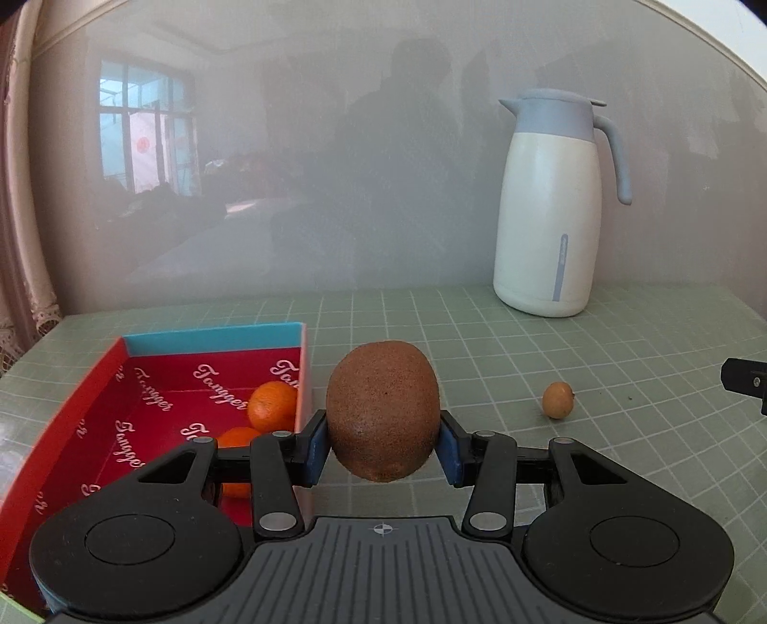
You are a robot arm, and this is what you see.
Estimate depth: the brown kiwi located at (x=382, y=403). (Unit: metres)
Somewhere near 0.117 m.
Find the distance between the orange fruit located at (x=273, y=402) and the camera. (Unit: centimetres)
Somewhere near 21.0 cm.
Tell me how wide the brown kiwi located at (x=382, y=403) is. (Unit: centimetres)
I'd put it at 4.0 cm.
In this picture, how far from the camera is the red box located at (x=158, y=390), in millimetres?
Estimated at 262 mm.
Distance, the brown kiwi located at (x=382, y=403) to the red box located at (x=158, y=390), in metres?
That's roughly 0.243 m.
